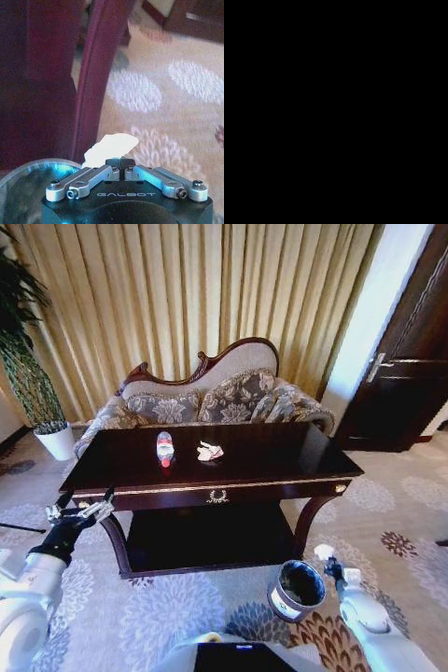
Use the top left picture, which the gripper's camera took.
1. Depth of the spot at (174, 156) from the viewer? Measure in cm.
The depth is 88 cm.
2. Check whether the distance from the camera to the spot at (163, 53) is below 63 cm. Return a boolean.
False
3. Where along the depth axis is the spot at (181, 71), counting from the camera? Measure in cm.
Approximately 142 cm.
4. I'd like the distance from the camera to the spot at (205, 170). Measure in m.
About 0.87 m.
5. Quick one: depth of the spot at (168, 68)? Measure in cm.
The camera is 140 cm from the spot at (168, 68).
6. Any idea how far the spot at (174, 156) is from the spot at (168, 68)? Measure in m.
Roughly 0.71 m.
